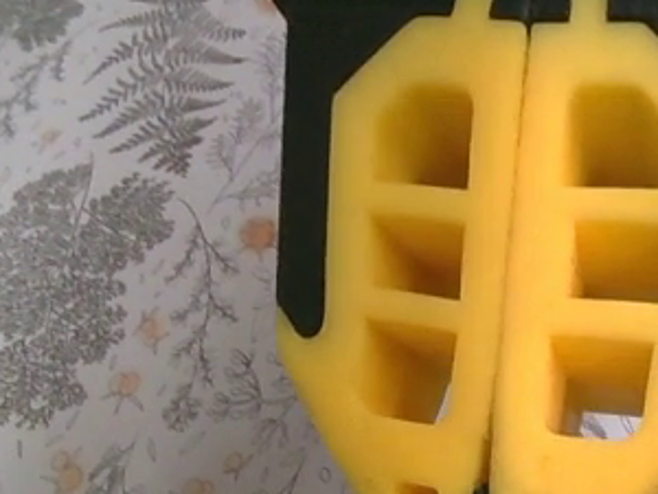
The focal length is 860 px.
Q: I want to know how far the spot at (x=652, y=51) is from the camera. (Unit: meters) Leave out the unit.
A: 0.079
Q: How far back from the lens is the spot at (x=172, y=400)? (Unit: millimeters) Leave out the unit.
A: 391
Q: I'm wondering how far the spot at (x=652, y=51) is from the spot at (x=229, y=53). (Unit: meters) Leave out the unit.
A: 0.453
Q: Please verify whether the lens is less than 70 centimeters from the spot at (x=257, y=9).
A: yep
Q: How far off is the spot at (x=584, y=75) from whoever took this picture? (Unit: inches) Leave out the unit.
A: 3.2
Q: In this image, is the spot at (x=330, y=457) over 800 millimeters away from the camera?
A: nope
